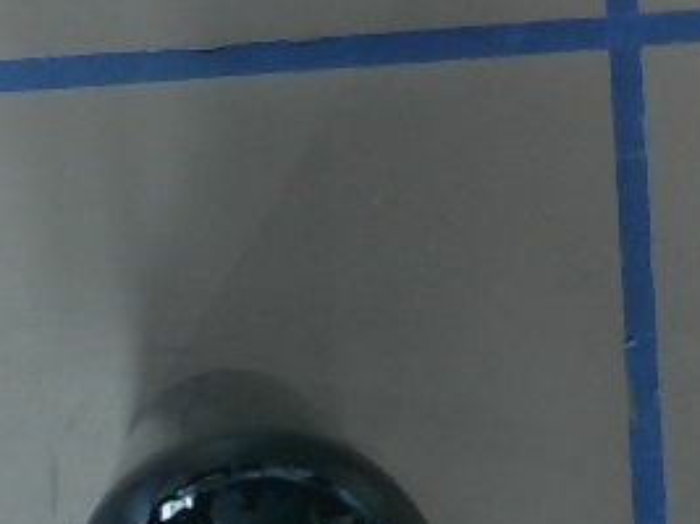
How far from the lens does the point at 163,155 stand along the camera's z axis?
361 millimetres

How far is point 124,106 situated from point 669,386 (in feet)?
0.612

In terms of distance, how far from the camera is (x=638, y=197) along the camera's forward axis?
38.2 cm

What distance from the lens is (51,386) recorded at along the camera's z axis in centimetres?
35.7

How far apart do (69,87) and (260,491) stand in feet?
0.618

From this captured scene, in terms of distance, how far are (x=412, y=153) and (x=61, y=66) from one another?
0.108 m

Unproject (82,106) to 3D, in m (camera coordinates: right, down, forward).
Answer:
(-0.080, -0.047, 0.358)

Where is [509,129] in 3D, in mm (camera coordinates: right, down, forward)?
(47, -40, 376)

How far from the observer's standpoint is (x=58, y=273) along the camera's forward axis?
14.06 inches

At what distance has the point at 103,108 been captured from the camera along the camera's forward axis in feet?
1.177

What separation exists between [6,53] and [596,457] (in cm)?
21.7

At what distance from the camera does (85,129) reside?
358 mm

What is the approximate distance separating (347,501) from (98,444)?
168 millimetres

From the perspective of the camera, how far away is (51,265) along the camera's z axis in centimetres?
35.7

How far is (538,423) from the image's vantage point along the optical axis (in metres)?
0.378

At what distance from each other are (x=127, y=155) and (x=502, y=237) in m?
0.116

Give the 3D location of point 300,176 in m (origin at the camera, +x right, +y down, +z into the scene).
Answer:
(-0.015, -0.026, 0.367)

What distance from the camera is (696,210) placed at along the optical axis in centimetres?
38.5
